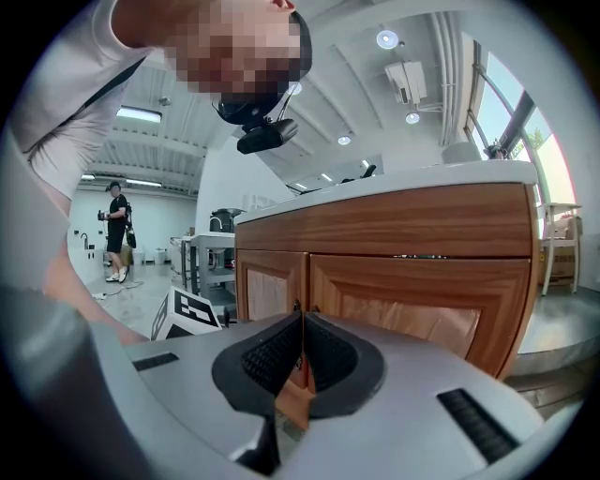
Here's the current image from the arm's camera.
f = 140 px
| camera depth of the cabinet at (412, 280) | 13.6 cm |
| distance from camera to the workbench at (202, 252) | 91.6 cm |
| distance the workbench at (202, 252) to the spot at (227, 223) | 159.2 cm |
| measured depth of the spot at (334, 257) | 20.6 cm |
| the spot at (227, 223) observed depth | 233.4 cm |
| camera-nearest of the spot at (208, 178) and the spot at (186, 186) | the spot at (208, 178) |
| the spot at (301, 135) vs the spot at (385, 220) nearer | the spot at (385, 220) |
